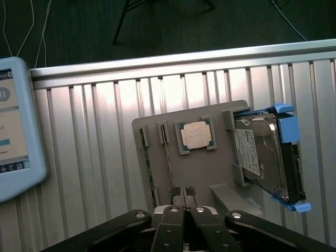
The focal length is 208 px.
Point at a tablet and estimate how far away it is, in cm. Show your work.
Position in the image: (13, 131)
Edge pixels: (24, 60), (24, 192)
Size in pixels = 192 - 60 = 132 px
True size ≈ 21.6 cm
Distance from the camera = focal length * true size / size in pixels = 208 * 21.6 / 132 = 34.0 cm
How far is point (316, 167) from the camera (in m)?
0.38
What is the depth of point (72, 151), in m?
0.37
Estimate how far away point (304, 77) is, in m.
0.38
